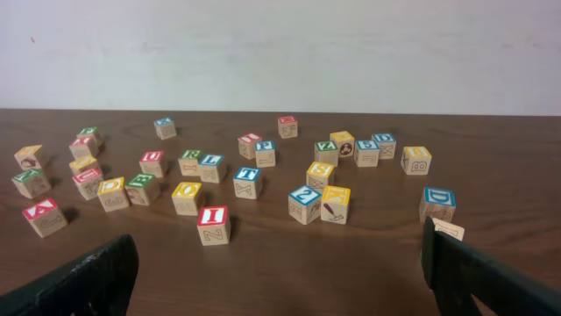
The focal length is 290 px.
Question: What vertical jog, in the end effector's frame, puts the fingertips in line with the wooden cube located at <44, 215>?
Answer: Down 0.126 m.

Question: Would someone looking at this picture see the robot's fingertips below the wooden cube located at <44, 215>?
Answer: Yep.

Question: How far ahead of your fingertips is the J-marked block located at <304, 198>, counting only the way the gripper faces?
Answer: 0.203 m.

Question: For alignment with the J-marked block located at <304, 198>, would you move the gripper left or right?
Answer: Right.

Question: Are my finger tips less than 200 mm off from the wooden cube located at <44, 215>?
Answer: Nope.

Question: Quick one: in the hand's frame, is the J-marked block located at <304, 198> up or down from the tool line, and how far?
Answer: Down 0.106 m.

